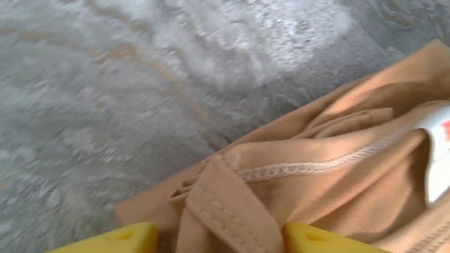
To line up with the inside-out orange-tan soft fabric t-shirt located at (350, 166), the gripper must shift right.
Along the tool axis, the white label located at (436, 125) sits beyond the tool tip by 3.0 cm.
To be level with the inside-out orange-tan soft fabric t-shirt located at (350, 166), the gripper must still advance 1.5 cm.
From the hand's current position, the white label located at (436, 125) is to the right.
